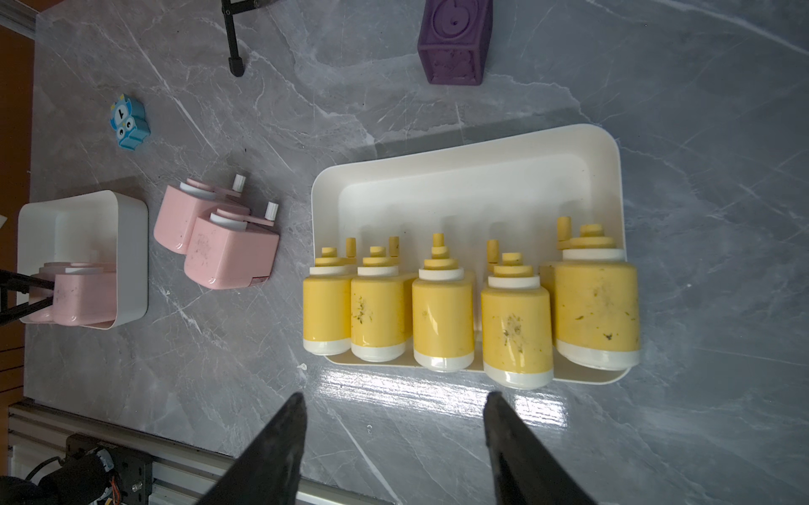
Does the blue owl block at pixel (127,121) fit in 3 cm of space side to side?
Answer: no
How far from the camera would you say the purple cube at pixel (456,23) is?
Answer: 24.1 cm
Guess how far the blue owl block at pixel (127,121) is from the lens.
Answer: 43.4 cm
